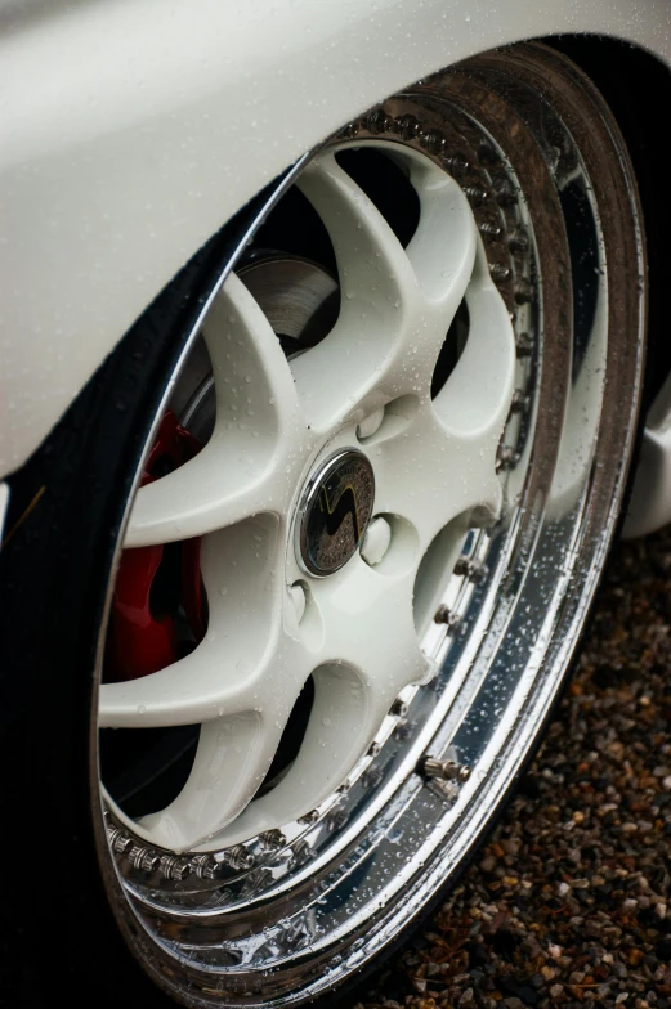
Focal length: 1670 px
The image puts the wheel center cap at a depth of 86.2 centimetres.
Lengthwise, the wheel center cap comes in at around 6.8 centimetres.
